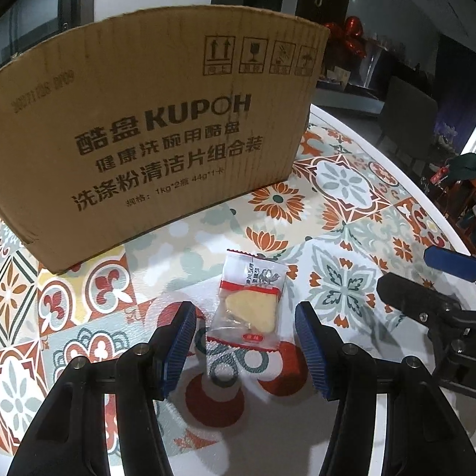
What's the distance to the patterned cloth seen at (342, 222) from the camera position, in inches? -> The range from the camera to the patterned cloth seen at (342, 222) is 7.6 inches.
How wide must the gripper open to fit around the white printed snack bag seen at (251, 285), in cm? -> The breadth of the white printed snack bag seen at (251, 285) is about 3.7 centimeters.
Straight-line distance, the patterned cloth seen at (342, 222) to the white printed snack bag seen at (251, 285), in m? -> Going straight from the patterned cloth seen at (342, 222) to the white printed snack bag seen at (251, 285) covers 0.111 meters.
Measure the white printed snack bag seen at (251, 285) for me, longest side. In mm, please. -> Measured along its longest side, the white printed snack bag seen at (251, 285) is about 60 millimeters.
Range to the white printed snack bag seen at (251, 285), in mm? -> The white printed snack bag seen at (251, 285) appears at a camera distance of 141 millimeters.
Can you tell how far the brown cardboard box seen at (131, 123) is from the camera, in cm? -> The brown cardboard box seen at (131, 123) is at a depth of 9.1 centimeters.
